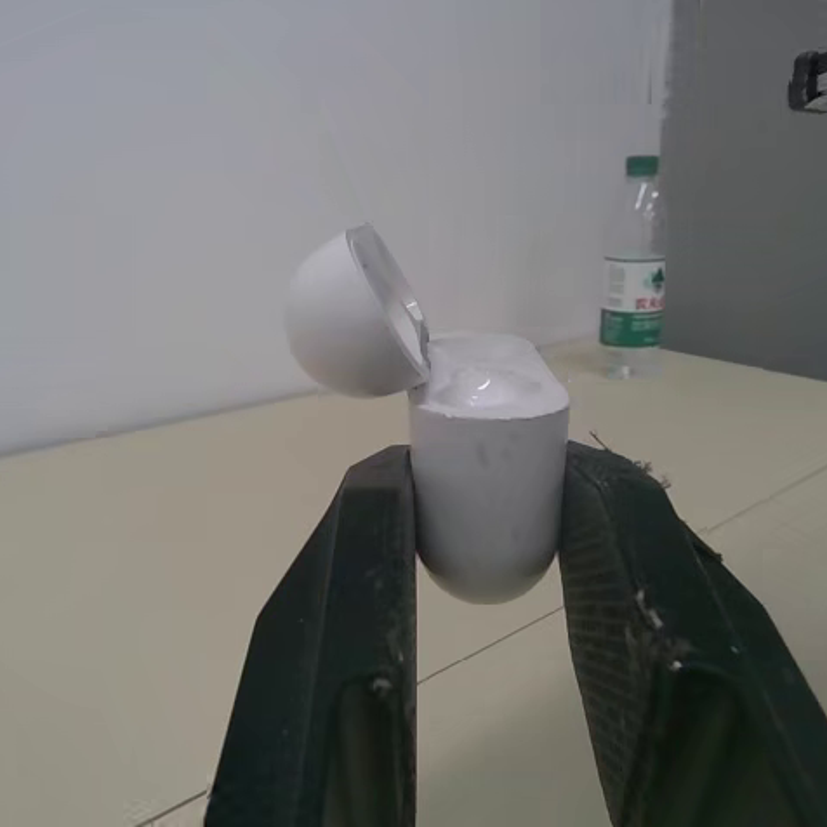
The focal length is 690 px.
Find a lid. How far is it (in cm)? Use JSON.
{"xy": [357, 332], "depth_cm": 8.0}
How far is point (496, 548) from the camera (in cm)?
8.4
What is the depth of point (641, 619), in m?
0.064
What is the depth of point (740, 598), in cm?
6.6
